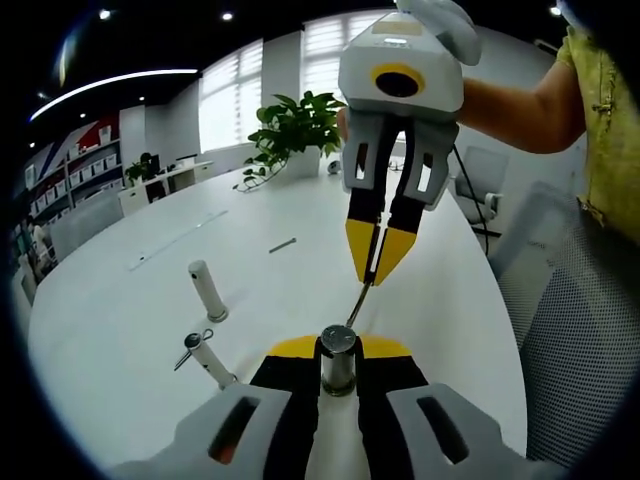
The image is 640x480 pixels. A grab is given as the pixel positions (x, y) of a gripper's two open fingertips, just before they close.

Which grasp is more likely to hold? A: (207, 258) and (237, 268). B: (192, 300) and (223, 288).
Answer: B

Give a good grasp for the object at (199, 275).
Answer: [[189, 299], [225, 282]]

